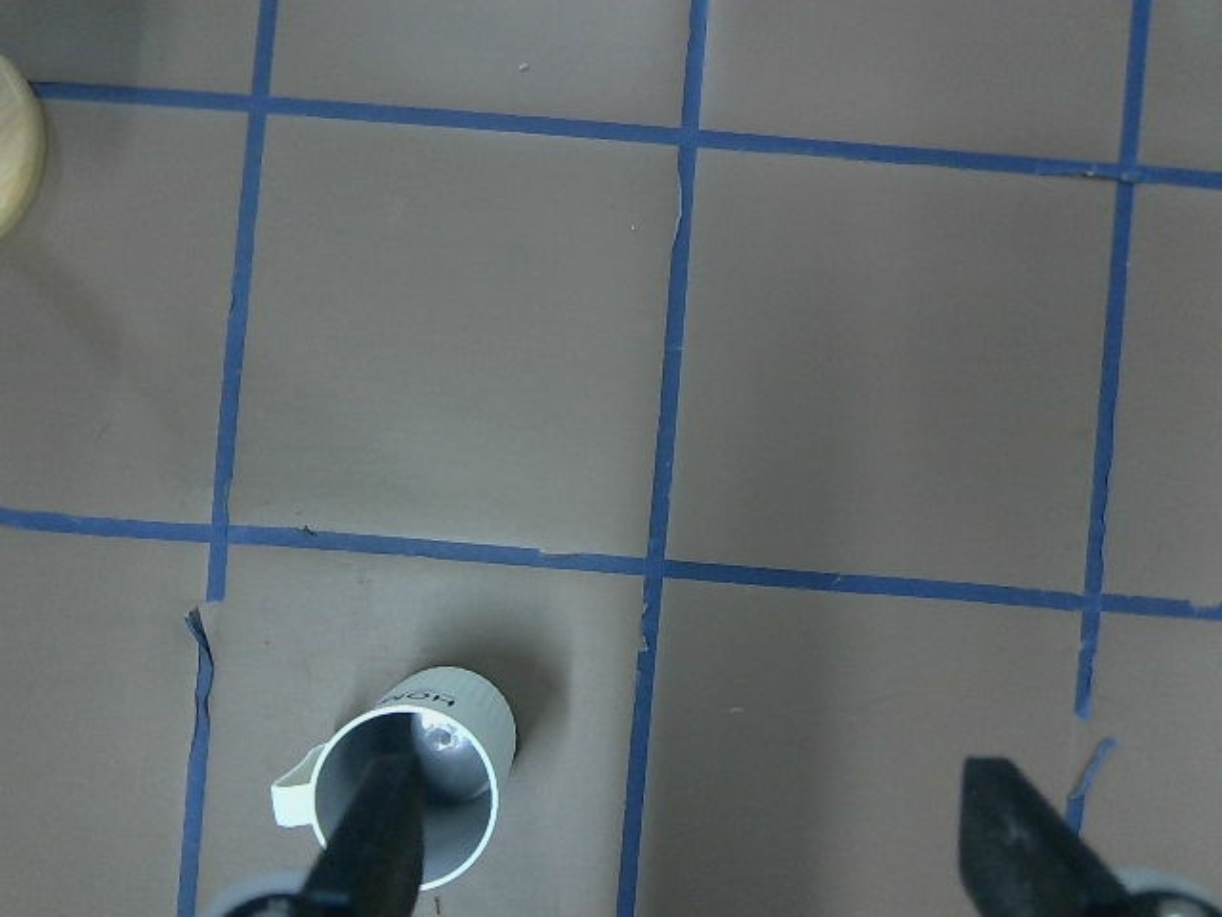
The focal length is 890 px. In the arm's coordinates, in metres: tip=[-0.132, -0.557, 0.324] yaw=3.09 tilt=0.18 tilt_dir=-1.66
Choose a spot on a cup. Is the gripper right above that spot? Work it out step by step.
Cup: pixel (447, 715)
Where the gripper would land: (641, 604)
Error right in the image ≈ -0.088 m
Error up in the image ≈ -0.039 m
Image right, in the arm's axes = (cos(yaw), sin(yaw)) = (cos(3.09), sin(3.09)) = (-0.999, 0.052)
Image up, in the arm's axes = (-sin(yaw), cos(yaw)) = (-0.052, -0.999)
Move = error right * image right + error up * image up = -0.088 * (-0.999, 0.052) + (-0.039) * (-0.052, -0.999) = (0.090, 0.034) m
New position = tip + move = (-0.132, -0.557) + (0.090, 0.034) = (-0.042, -0.523) m
Distance to move = sqrt(0.090^2 + 0.034^2) = 0.096 m
Lined up (within 0.02 m)? 0.096 >= 0.02, so no
